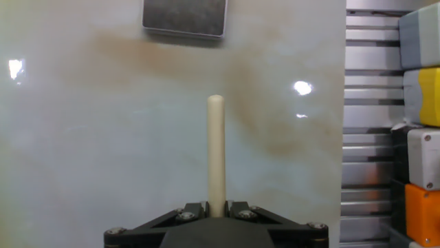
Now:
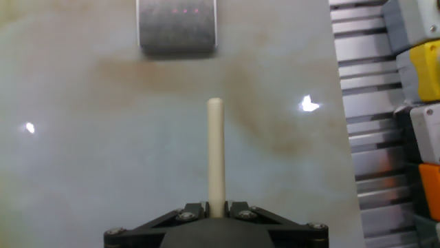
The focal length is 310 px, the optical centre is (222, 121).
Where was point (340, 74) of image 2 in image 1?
[345, 82]
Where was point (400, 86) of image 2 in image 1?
[402, 103]
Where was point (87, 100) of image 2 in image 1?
[81, 75]
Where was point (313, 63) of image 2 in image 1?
[320, 67]
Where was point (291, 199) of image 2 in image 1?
[276, 200]
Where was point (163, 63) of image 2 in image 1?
[166, 47]
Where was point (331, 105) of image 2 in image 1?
[331, 114]
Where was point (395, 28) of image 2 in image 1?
[409, 43]
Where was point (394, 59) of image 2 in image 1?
[401, 75]
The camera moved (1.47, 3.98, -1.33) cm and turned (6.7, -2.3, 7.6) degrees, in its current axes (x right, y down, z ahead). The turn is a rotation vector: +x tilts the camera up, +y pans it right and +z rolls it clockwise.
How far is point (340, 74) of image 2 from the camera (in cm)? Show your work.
In image 1: (345, 82)
Lens distortion: small
Corrected for the turn = (345, 82) rotated by (-6.7, 2.3, -7.6) degrees = (354, 101)
Shift in y = 101 - 74 = 27 px
Pixels from centre = 101 - 121 = -20 px
Depth = (focal length × move down - pixels from centre × move ahead) / shift = (310 × 3.98 - (-20) × (-1.33)) / 27 = (1233.8 - 26.6) / 27 = 1207.2 / 27 = 44.7 cm
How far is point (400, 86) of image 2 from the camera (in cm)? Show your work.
In image 1: (402, 103)
Lens distortion: small
Corrected for the turn = (402, 103) rotated by (-6.7, 2.3, -7.6) degrees = (416, 114)
Shift in y = 114 - 86 = 28 px
Pixels from centre = 114 - 121 = -7 px
Depth = (focal length × move down - pixels from centre × move ahead) / shift = (310 × 3.98 - (-7) × (-1.33)) / 28 = (1233.8 - 9.31) / 28 = 1224.49 / 28 = 43.7 cm
